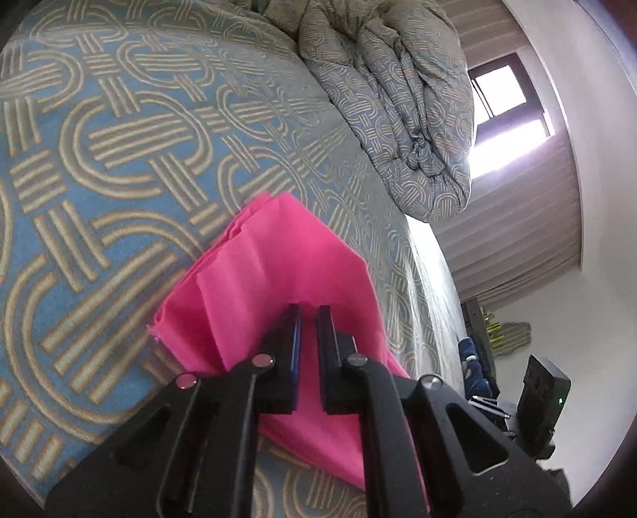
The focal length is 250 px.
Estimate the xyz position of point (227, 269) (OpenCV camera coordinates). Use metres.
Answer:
(-0.032, 0.008, 0.096)

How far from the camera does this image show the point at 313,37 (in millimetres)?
429

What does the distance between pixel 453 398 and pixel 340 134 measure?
1.323ft

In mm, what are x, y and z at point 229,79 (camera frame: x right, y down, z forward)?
(-65, -143, 165)

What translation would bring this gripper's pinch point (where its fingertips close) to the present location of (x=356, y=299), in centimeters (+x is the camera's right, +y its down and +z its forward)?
(2.8, -0.7, 0.5)

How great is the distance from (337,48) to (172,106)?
1.799ft

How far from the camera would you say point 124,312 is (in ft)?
0.204

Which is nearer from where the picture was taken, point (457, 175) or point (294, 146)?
point (294, 146)

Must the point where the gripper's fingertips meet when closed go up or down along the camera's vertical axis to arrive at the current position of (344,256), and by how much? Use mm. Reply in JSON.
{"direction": "up", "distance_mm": 30}

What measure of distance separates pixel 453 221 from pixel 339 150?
206.2cm

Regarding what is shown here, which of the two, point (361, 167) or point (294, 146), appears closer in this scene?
point (294, 146)

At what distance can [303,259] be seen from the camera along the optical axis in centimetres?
13.4

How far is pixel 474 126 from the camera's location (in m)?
0.436

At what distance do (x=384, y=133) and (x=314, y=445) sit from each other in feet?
1.802

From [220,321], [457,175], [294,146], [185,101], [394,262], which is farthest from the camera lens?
[457,175]

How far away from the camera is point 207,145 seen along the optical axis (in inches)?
4.85

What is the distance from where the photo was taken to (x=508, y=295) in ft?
6.976

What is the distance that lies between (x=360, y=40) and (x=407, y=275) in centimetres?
56.4

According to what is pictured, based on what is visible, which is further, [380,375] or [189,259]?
[189,259]

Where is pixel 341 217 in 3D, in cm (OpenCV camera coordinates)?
(3.1, -2.8, 21.8)

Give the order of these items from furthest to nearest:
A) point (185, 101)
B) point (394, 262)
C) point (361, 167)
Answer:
point (361, 167), point (394, 262), point (185, 101)

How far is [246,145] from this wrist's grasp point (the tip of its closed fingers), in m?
0.113

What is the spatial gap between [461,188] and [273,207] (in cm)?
52.3

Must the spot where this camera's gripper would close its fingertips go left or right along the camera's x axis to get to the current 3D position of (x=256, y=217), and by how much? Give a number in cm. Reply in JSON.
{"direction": "left", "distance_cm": 2.5}

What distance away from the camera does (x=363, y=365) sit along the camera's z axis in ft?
0.245

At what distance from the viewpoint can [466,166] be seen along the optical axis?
46.0 centimetres

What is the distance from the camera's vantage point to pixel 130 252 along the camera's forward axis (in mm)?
71
